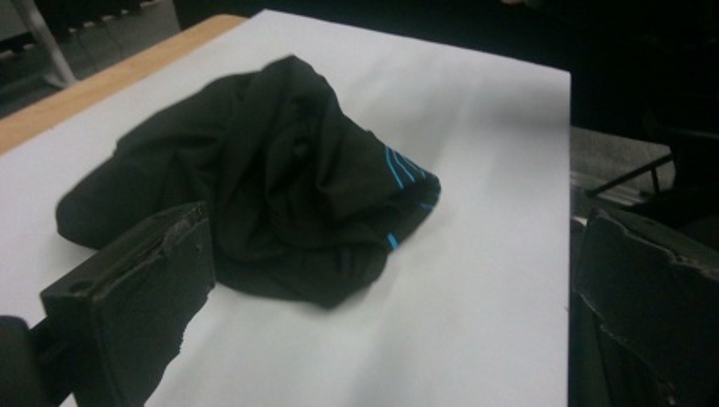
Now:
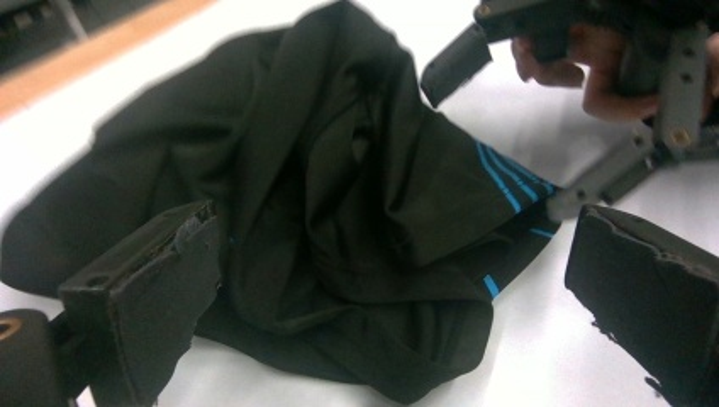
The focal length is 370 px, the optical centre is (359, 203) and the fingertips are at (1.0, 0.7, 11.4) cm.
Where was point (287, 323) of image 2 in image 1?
[252, 254]
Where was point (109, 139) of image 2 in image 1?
[132, 145]
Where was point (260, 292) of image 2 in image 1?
[235, 238]
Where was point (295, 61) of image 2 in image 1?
[260, 95]
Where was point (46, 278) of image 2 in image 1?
[92, 236]
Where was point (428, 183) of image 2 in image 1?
[346, 170]
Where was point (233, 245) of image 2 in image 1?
[218, 210]
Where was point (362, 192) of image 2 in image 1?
[306, 179]
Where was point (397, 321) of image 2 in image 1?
[327, 258]
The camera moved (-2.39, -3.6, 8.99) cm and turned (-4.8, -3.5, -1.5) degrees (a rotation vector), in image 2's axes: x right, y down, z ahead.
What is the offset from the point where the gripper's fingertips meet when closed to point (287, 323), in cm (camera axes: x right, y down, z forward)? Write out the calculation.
Same point in image 1: (252, 254)
Lens distortion: small
Corrected for the turn = (252, 254) rotated by (4.8, 3.5, 1.5) degrees = (276, 220)
Shift in y = 220 - 323 = -103 px
Pixels from centre = 220 - 203 = 17 px
Depth = (focal length * move down - pixels from centre * move ahead) / shift = (370 * (-3.6) - 17 * 8.99) / (-103) = (-1332 - 152.83) / (-103) = -1484.83 / (-103) = 14.4 cm
Right of the camera = (x - centre x) * depth / focal length = (287 - 359) * 14.4 / 370 = -2.8 cm
Down from the camera = (y - centre y) * depth / focal length = (323 - 203) * 14.4 / 370 = 4.7 cm
From the fingertips = (right, down, depth) - fingertips = (-2.8, 4.7, 14.4) - (1.0, 0.7, 11.4) = (-3.8, 4.0, 3.0) cm
Between the fingers? no
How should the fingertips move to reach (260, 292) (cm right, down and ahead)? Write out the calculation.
Same point in image 1: (235, 238)
Lens distortion: small
Corrected for the turn = (235, 238) rotated by (4.8, 3.5, 1.5) degrees = (260, 204)
Shift in y = 204 - 292 = -88 px
Pixels from centre = 204 - 203 = 1 px
Depth = (focal length * move down - pixels from centre * move ahead) / shift = (370 * (-3.6) - 1 * 8.99) / (-88) = (-1332 - 8.99) / (-88) = -1340.99 / (-88) = 15.2 cm
Right of the camera = (x - centre x) * depth / focal length = (260 - 359) * 15.2 / 370 = -4.1 cm
Down from the camera = (y - centre y) * depth / focal length = (292 - 203) * 15.2 / 370 = 3.7 cm
From the fingertips = (right, down, depth) - fingertips = (-4.1, 3.7, 15.2) - (1.0, 0.7, 11.4) = (-5.1, 3.0, 3.8) cm
Between the fingers? no
